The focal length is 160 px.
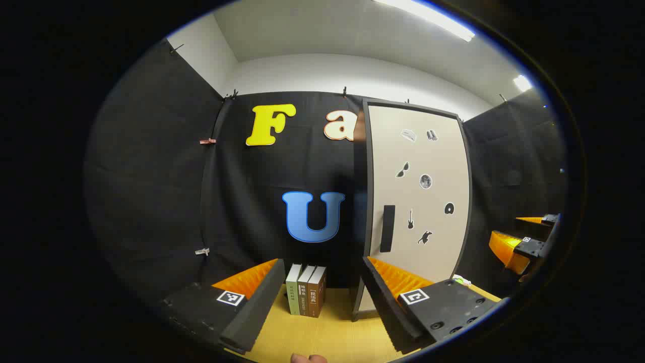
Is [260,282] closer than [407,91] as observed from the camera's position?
Yes

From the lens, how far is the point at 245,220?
76.7cm

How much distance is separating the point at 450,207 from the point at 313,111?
88.5 centimetres

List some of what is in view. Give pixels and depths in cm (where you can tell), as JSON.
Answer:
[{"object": "wooden table", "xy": [322, 333]}, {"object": "door", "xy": [433, 161], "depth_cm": 39.1}]

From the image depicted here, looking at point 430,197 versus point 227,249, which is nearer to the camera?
point 430,197

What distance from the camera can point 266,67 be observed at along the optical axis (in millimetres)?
928

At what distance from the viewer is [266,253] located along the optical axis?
771 millimetres

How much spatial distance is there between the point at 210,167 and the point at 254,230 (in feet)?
1.551

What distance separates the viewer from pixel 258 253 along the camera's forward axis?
76.2cm

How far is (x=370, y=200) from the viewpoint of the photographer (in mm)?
420

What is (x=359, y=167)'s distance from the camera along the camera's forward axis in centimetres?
57.3

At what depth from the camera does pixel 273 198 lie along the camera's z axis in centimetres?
81.6

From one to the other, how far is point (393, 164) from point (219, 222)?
0.871 m

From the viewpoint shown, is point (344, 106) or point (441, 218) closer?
point (441, 218)

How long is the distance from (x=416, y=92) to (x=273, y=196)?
1.455 metres

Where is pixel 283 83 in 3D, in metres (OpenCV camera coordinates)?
(-0.272, -0.811, 0.917)

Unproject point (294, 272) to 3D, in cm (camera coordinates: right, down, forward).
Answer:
(-10.7, 39.7, 54.3)

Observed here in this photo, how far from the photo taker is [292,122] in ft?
2.826
